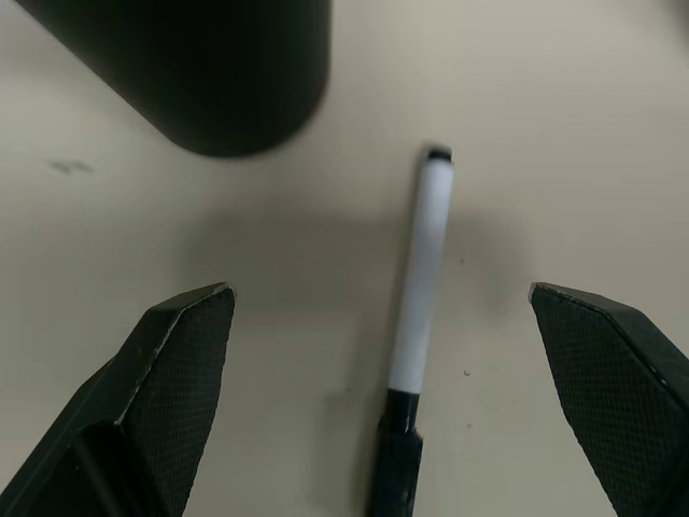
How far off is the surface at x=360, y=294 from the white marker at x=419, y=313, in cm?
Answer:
Approx. 1.8 cm
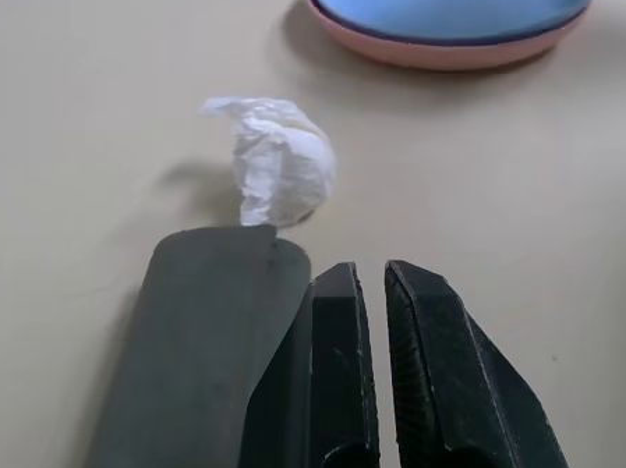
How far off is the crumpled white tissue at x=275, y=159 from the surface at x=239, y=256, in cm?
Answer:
Approx. 5.0 cm
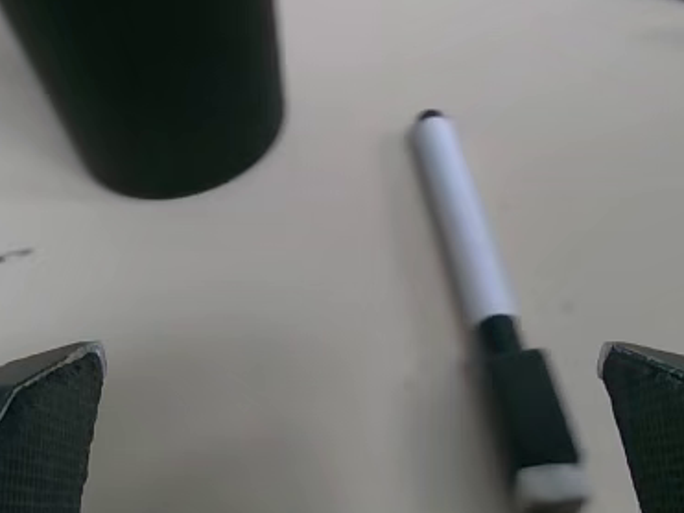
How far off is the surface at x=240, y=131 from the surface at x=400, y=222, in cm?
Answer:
Approx. 4.9 cm
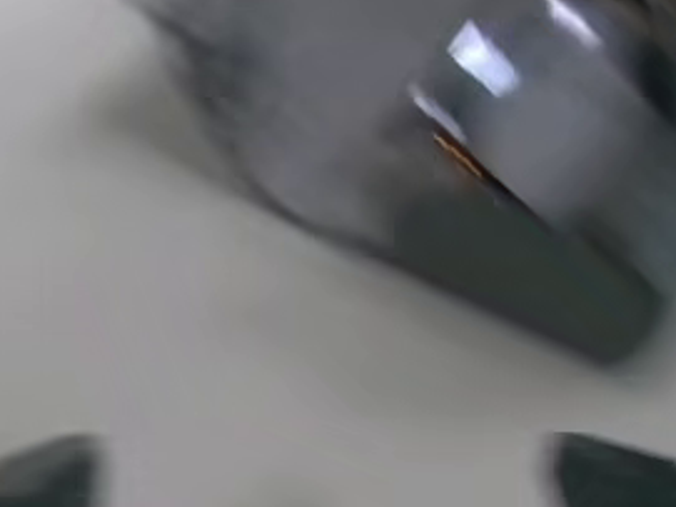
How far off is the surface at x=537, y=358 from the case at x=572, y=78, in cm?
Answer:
Approx. 5.6 cm
